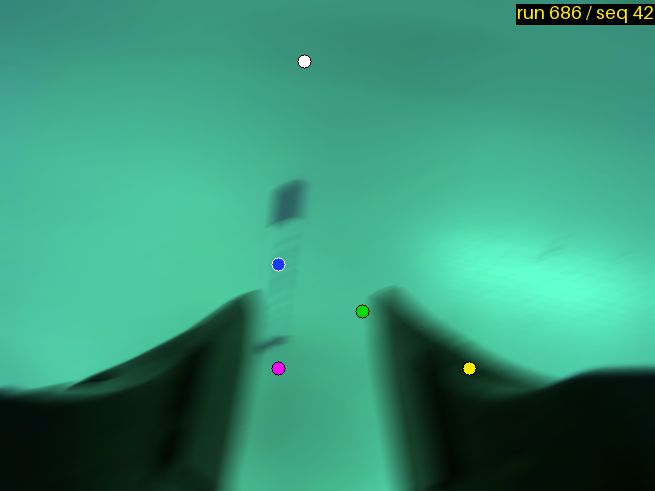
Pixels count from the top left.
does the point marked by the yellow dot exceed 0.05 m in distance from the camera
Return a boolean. true
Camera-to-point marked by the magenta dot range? 0.290 m
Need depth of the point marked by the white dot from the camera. 0.324 m
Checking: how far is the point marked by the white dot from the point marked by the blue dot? 0.165 m
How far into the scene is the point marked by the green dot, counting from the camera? 0.285 m
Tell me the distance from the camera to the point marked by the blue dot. 0.300 m
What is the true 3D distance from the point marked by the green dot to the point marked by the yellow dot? 0.207 m
